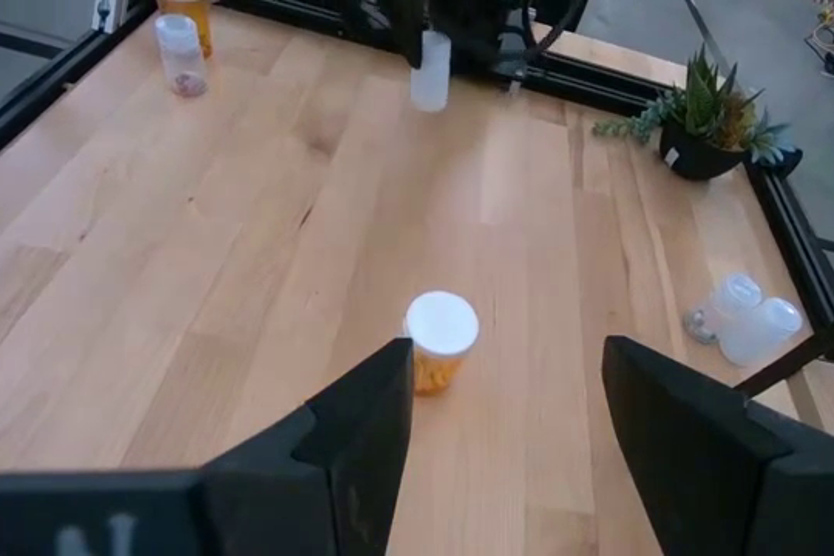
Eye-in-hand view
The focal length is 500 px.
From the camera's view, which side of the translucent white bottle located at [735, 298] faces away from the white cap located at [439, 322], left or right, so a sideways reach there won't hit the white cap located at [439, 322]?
right
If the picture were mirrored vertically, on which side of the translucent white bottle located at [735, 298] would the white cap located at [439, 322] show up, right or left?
left
